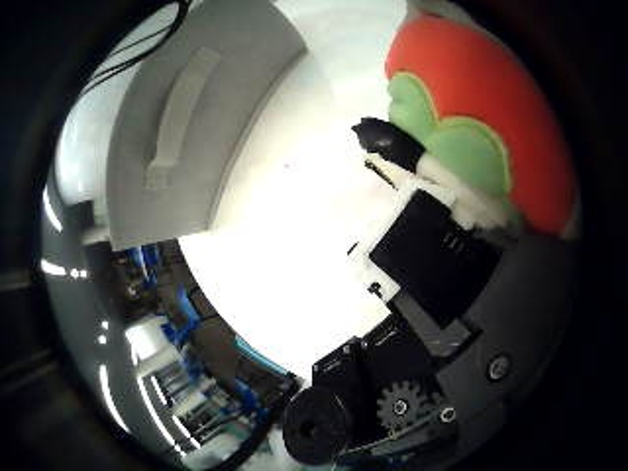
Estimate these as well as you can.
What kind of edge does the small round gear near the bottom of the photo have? a toothed edge
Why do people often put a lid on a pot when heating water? A lid traps heat, so the water boils faster.
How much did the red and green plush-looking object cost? I can't tell its price from the photo.
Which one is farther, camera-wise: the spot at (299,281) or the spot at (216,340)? spot at (216,340)
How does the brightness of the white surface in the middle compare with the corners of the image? much brighter, overexposed
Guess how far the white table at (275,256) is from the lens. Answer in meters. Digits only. 0.168
